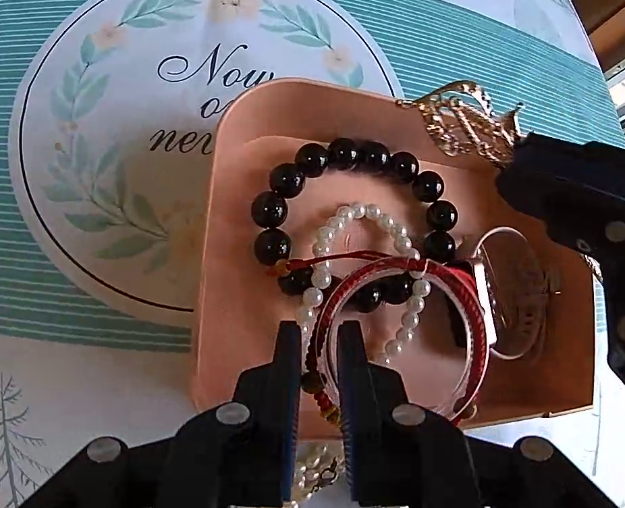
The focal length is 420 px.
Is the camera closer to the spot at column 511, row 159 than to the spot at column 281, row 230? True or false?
true
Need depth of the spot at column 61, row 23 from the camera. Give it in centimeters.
roughly 16.9 cm
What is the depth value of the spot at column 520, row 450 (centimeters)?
roughly 6.6 cm
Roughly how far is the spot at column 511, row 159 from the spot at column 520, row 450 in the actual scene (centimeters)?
roughly 9.7 cm
